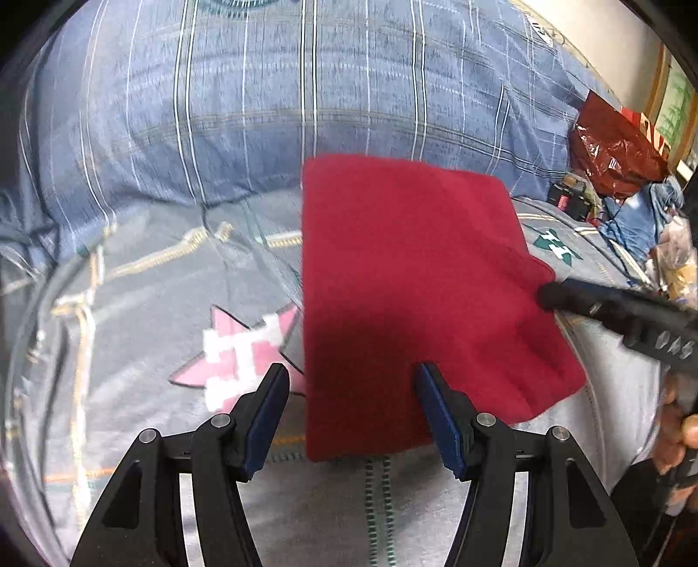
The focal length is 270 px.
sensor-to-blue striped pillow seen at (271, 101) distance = 26.5 centimetres
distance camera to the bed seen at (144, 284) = 20.5 centimetres
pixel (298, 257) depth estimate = 24.6 centimetres
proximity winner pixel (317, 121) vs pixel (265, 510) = Pixel (265, 510)
